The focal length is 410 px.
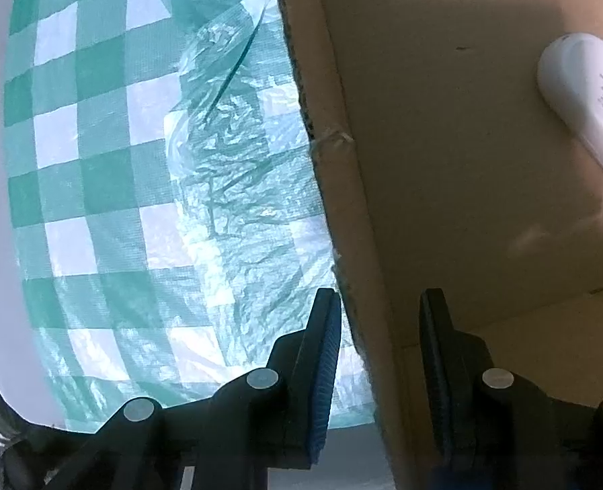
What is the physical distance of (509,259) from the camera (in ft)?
0.539

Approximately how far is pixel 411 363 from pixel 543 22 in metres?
0.163

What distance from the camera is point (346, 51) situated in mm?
162

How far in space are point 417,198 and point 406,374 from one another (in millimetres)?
73

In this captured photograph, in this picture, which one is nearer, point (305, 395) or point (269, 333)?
point (305, 395)

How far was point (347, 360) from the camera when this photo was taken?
0.187 metres

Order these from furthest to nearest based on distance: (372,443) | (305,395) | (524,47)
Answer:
(372,443), (524,47), (305,395)

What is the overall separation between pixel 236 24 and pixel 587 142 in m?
0.165

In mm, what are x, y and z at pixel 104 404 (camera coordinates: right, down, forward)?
(-122, 98, 217)

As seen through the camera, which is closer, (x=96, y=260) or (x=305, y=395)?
(x=305, y=395)

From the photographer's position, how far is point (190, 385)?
0.666 ft

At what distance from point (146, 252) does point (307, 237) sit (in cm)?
8.2

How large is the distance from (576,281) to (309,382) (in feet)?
0.481

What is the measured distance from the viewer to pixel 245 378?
82 millimetres

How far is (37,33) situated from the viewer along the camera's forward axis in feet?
0.623

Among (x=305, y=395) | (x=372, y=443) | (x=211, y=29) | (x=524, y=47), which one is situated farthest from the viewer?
(x=372, y=443)

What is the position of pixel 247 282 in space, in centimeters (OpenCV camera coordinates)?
(-2.5, 1.7, 18.8)

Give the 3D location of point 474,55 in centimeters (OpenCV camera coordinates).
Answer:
(7.3, -8.2, 15.3)

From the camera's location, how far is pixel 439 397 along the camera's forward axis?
0.078 metres

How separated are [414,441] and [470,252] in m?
0.095

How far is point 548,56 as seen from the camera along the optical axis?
131mm

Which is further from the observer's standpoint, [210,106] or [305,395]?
[210,106]

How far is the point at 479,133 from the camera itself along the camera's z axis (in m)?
0.159
